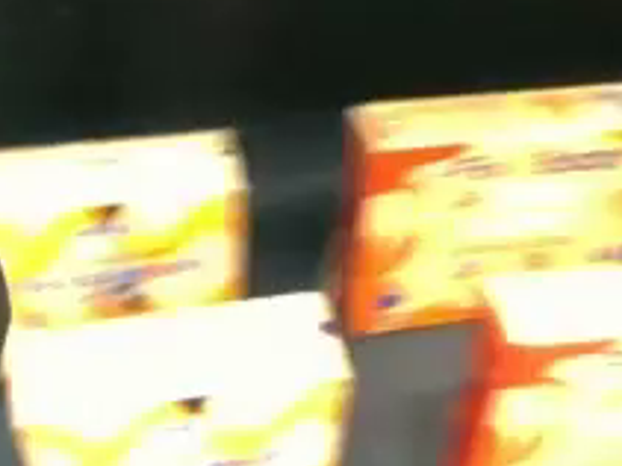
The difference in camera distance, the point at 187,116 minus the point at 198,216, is 8 inches.
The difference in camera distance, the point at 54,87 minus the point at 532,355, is 8 inches.
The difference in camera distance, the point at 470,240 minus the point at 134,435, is 8 inches.
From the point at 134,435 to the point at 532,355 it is 6 inches.
